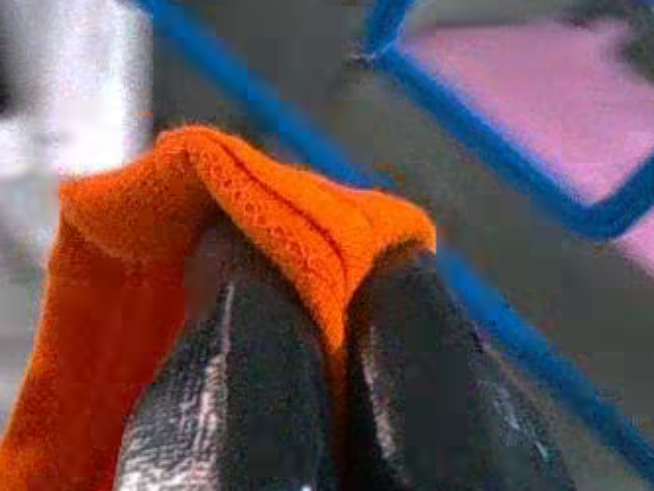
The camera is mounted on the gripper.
> what's the real distance the spot at [142, 470] to the spot at [454, 364]
About 2.5 cm.
> what's the real distance the spot at [163, 270] to the spot at [85, 303]
About 1.8 cm.
> what's the real distance the spot at [238, 301] to the spot at [24, 162]
About 86.4 cm.
> what is distance of the spot at [454, 364] to the camera
About 6.5 cm.
> Quick one: the spot at [85, 303] or the spot at [238, 301], which is farther out from the camera?
The spot at [85, 303].
> At what distance from the camera does the spot at [142, 470] appear?
About 5.9 cm.
> Please identify which of the spot at [24, 162] and the spot at [163, 270] is nearest the camera.
The spot at [163, 270].
> How far into the scene is the spot at [89, 397], counting from the camera?
About 12.0 cm.
